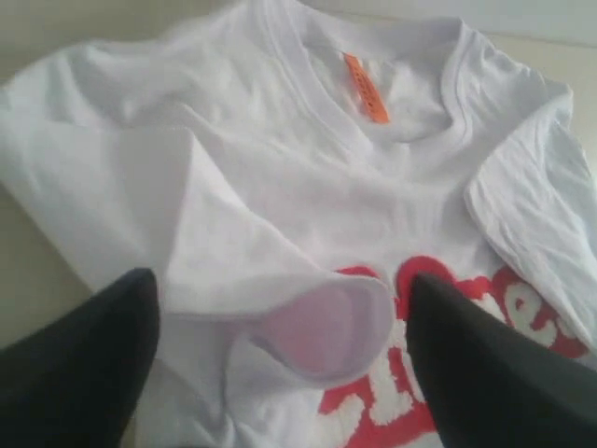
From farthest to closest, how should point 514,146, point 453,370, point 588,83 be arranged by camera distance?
point 588,83 > point 514,146 > point 453,370

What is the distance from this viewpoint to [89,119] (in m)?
0.202

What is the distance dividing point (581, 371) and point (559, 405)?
0.053 feet

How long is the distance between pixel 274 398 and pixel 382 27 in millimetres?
257

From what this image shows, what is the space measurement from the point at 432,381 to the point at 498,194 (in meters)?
0.244

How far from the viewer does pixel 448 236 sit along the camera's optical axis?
291mm

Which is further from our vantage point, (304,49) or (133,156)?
(304,49)

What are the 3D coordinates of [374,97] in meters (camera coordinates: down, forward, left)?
(-0.068, 0.296, -0.050)

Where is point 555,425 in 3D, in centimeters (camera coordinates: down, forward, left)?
(2.9, 6.1, -3.4)

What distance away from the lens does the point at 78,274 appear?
6.85 inches

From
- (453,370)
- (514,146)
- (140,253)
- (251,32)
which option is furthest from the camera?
(514,146)

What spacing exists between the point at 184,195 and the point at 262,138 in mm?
66

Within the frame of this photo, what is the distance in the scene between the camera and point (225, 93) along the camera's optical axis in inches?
9.13

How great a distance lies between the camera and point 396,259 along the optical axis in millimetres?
262

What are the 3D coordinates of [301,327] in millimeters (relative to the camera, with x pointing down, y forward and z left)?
(52, 194, -2)

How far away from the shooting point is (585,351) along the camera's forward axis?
0.308m

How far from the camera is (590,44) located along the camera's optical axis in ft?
1.697

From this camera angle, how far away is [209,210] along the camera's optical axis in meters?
0.190

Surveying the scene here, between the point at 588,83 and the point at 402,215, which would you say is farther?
the point at 588,83

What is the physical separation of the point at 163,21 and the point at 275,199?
114mm

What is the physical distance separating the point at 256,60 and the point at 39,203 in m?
0.129

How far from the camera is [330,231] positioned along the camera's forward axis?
24.4cm

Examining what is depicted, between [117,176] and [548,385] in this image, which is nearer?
[548,385]
